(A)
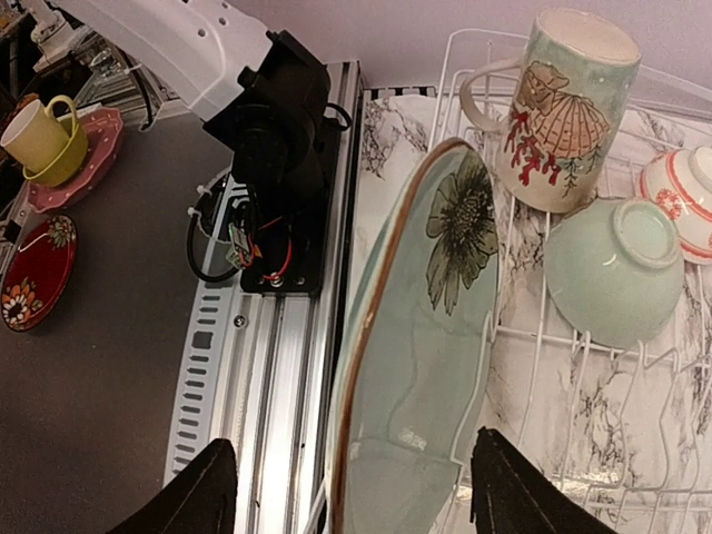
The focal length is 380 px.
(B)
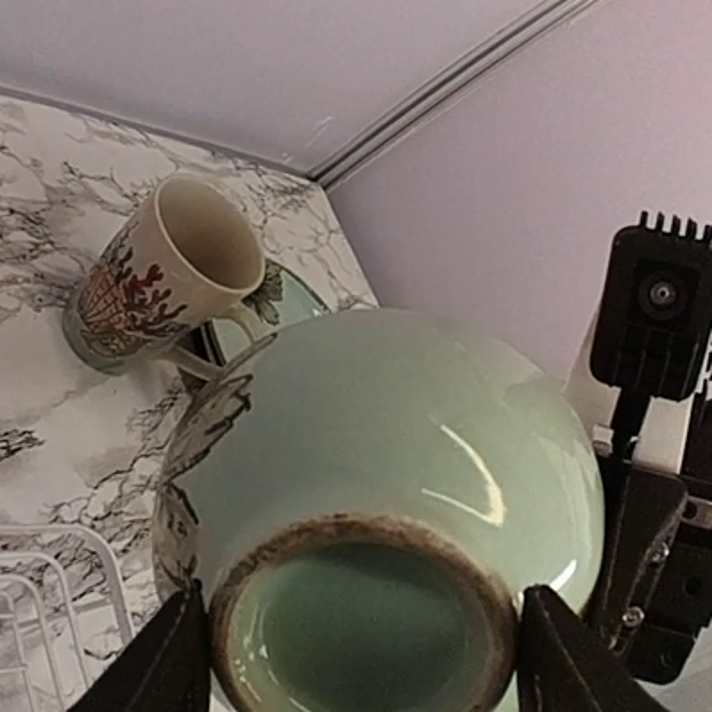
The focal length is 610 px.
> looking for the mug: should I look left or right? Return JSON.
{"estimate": "left"}
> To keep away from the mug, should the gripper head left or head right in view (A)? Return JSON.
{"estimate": "left"}
